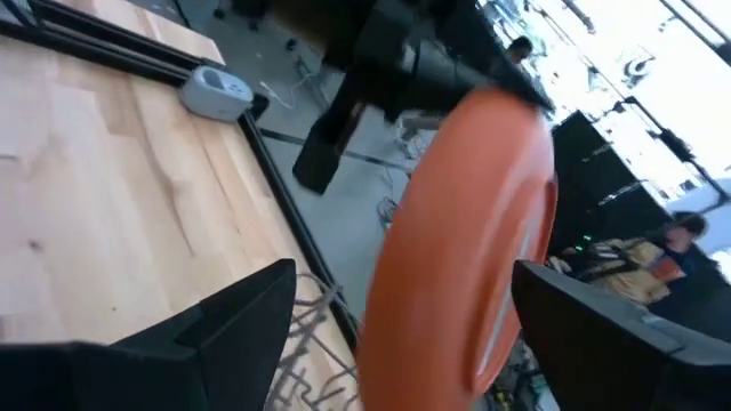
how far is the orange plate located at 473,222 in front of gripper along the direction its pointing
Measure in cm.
2.8 cm
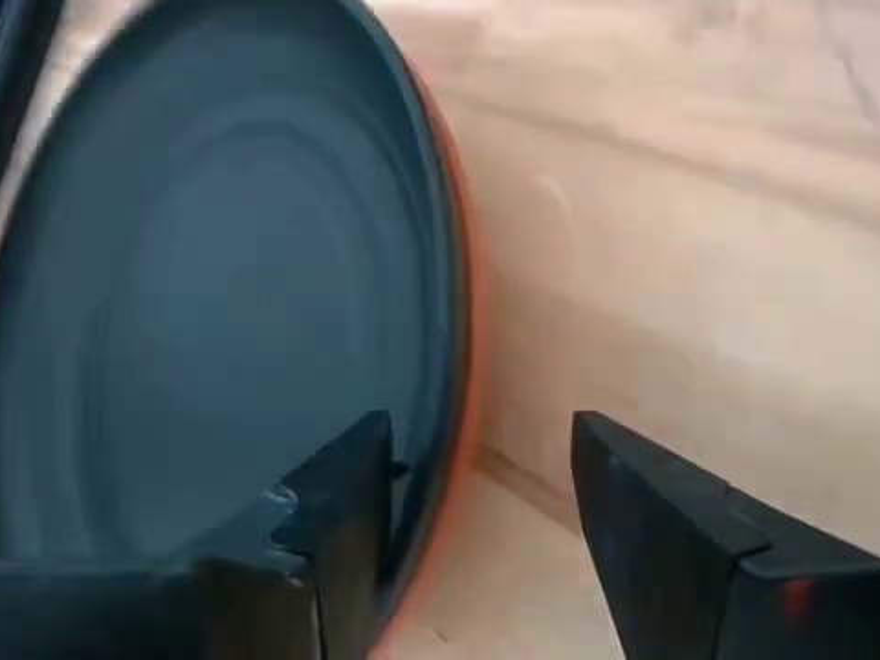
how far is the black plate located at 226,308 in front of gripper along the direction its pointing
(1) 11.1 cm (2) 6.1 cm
2
